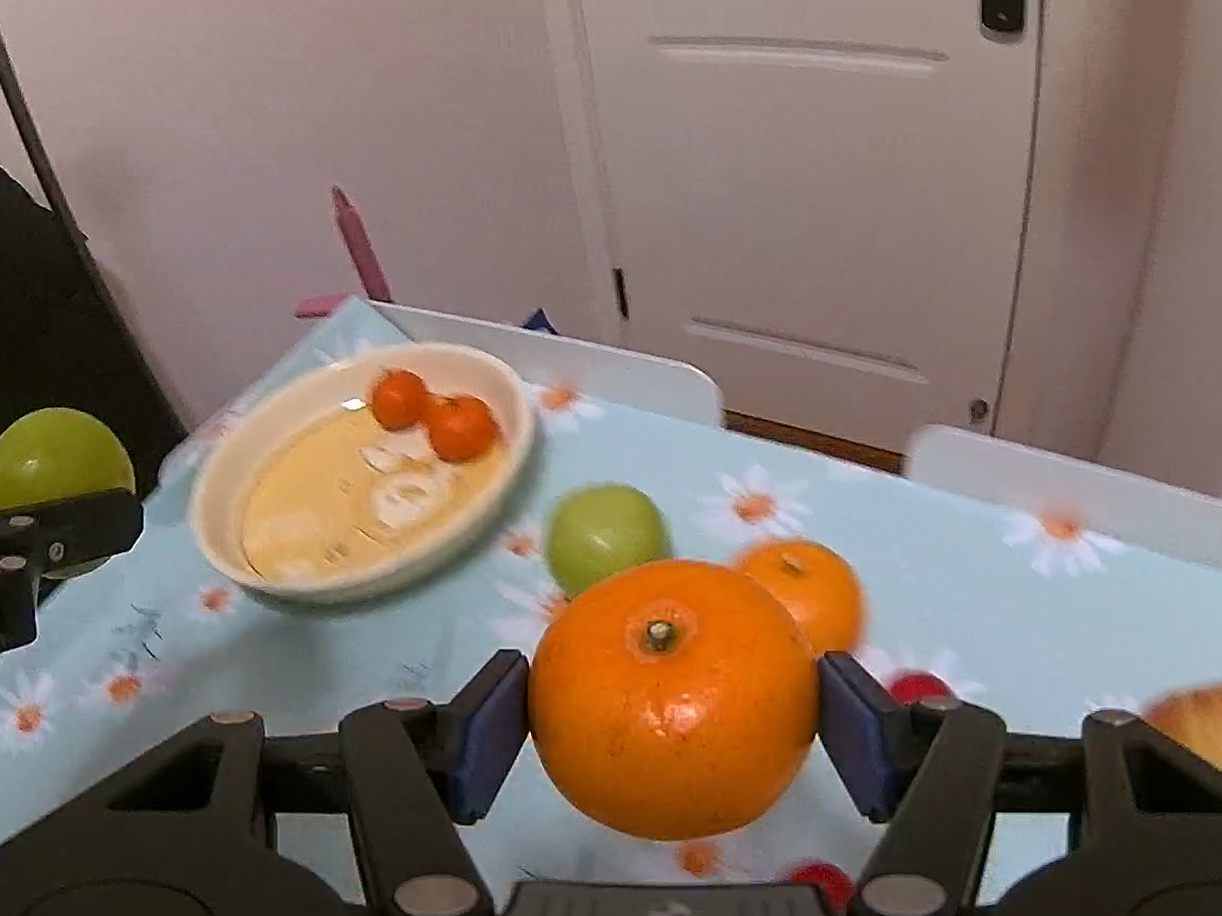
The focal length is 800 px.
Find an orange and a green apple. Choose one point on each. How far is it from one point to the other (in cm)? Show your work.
Orange: pixel (670, 700), depth ≈ 11.8 cm
Green apple: pixel (605, 531), depth ≈ 32.5 cm
Offset in the image plane ≈ 2.9 cm
Depth offset = 32.5 - 11.8 = 20.7 cm
Straight-line distance = √(offset in the image plane² + depth offset²) = √(2.9² + 20.7²) = 20.9 cm
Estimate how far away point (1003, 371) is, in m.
1.267
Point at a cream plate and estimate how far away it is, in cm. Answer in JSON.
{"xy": [315, 397], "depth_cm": 46.5}
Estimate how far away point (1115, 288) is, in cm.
106.3
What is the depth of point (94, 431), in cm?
19.0
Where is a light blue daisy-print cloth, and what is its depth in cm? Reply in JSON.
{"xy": [1049, 623], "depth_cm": 31.5}
